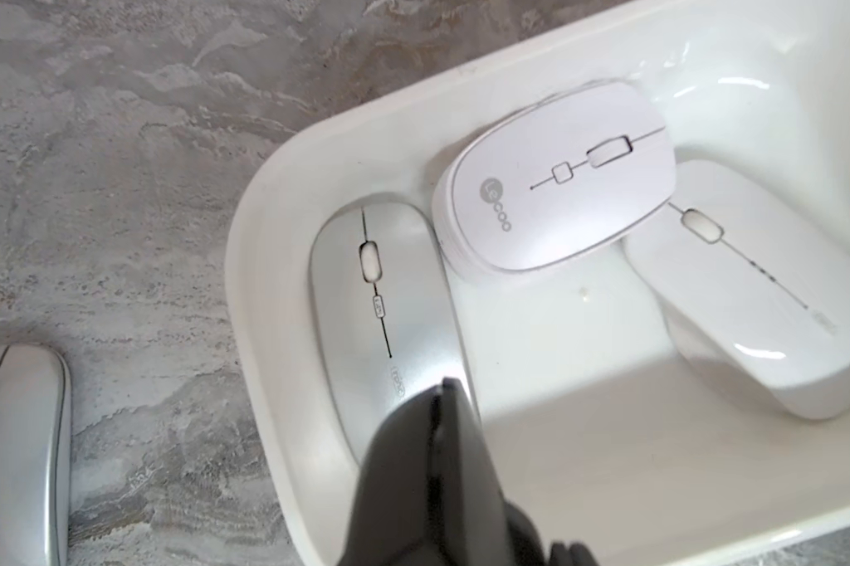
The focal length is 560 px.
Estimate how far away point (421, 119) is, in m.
0.198
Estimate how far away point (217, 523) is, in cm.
25.0
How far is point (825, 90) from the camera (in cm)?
20.8
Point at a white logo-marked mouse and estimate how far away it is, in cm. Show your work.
Pixel: (569, 170)
Opposite edges: (435, 230), (667, 134)
Apparent size = sqrt((667 - 435)^2 + (230 - 134)^2) = 251 px
Actual size ≈ 9.6 cm
Depth = focal length * actual size / apparent size = 560 * 9.6 / 251 = 21.4 cm
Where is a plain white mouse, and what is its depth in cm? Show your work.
Pixel: (779, 312)
Opposite edges: (701, 372), (813, 226)
Apparent size = sqrt((813 - 701)^2 + (372 - 226)^2) = 184 px
Actual size ≈ 6.8 cm
Depth = focal length * actual size / apparent size = 560 * 6.8 / 184 = 20.7 cm
